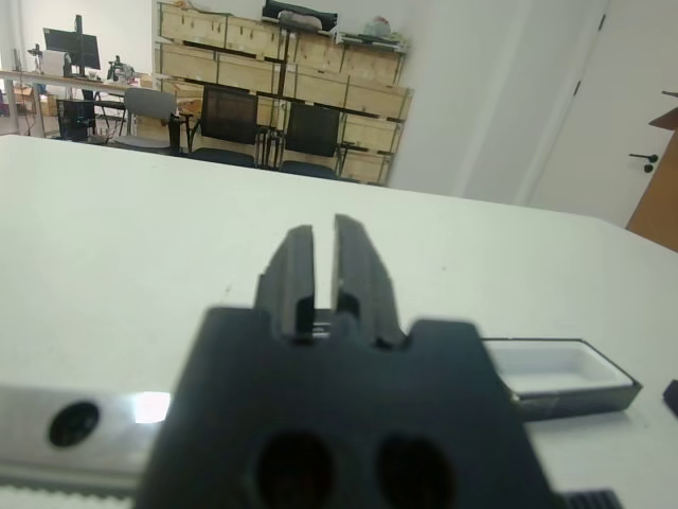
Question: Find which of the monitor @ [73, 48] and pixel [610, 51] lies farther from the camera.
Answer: the monitor @ [73, 48]

